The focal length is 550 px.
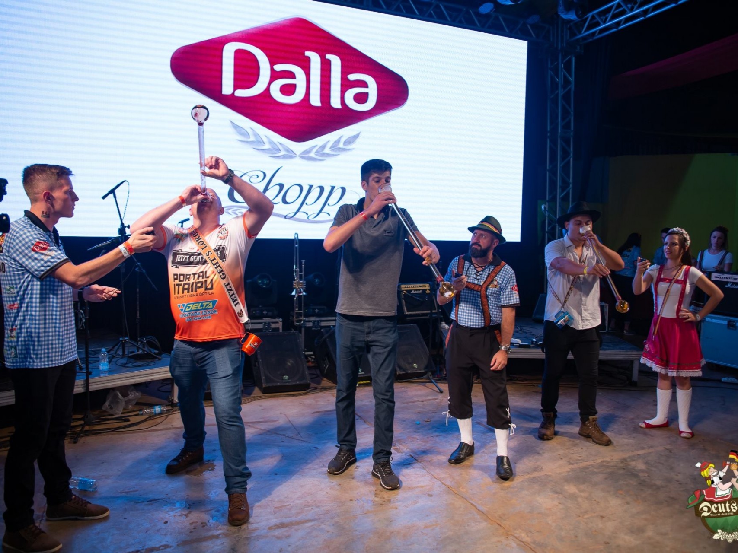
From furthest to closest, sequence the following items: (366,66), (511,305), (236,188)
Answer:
(366,66), (511,305), (236,188)

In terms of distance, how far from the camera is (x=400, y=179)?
6.66 metres

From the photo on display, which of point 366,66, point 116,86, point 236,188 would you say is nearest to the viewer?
point 236,188

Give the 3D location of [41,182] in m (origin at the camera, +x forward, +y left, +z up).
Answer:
(2.64, 1.55, 0.44)

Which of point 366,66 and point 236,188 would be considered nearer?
point 236,188

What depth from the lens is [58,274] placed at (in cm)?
250

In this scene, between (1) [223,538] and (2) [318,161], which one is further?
(2) [318,161]

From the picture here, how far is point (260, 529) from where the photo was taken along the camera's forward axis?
283 centimetres

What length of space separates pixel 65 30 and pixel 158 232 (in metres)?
3.60

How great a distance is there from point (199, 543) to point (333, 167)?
4521 mm

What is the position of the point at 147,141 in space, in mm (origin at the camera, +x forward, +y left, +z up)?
(5634, 2251, 1376)

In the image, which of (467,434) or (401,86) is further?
(401,86)

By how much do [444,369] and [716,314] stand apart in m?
3.47

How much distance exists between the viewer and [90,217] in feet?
18.1

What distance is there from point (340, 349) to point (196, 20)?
4206mm

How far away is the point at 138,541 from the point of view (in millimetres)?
2713

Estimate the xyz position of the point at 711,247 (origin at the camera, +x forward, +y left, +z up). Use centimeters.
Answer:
(725, -454, 39)

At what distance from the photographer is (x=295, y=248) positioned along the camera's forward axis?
6.15m

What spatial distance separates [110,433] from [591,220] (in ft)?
13.2

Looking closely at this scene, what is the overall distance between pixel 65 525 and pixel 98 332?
339 centimetres

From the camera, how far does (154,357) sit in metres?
5.17

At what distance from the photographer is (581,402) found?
4277 millimetres

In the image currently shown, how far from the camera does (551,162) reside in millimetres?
8178
